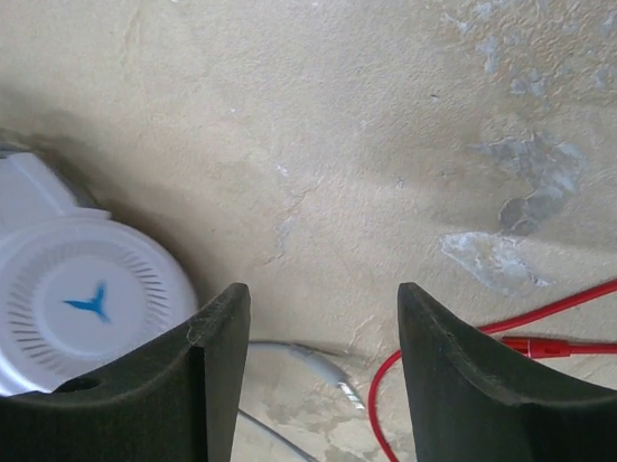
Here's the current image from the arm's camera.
the spot at pixel (576,269) range from camera (inches) = 6.0
range to the spot at pixel (203,416) (inches) = 3.7
the spot at pixel (491,147) distance from viewpoint (inches) = 5.7
spatial distance the spot at pixel (189,437) to the spot at pixel (491,147) (inches) = 4.5
depth reading for the spot at pixel (189,437) (inches) = 3.3
